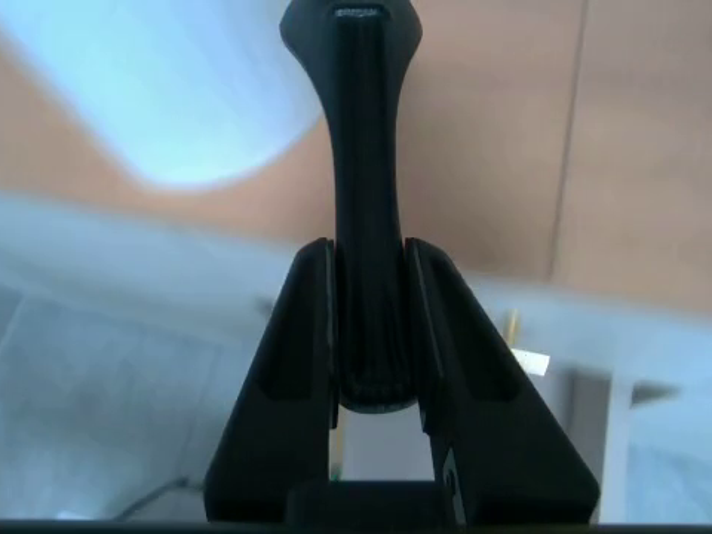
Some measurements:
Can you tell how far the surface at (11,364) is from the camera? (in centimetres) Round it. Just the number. 114
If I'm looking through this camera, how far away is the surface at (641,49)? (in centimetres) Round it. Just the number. 28
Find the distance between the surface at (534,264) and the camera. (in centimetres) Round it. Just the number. 24
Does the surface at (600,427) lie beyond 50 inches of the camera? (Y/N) N
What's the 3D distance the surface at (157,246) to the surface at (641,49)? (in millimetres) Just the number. 317
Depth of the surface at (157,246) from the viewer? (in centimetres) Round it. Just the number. 32
